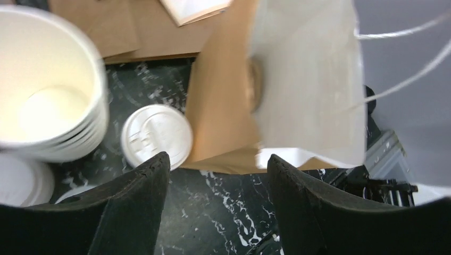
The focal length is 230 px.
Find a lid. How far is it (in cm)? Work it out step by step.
Position in the image: (157, 132)
Opposite edges: (121, 134), (192, 139)
Apparent span = sqrt((192 - 121)**2 + (139 - 134)**2) = 71 px
Real span ~ 8.8 cm
Depth = focal length * real span / apparent span = 230 * 8.8 / 71 = 28.5 cm
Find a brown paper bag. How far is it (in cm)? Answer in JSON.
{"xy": [293, 34], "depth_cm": 32.3}
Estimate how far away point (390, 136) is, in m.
0.692
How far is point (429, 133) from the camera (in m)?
0.617
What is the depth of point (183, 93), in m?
0.440
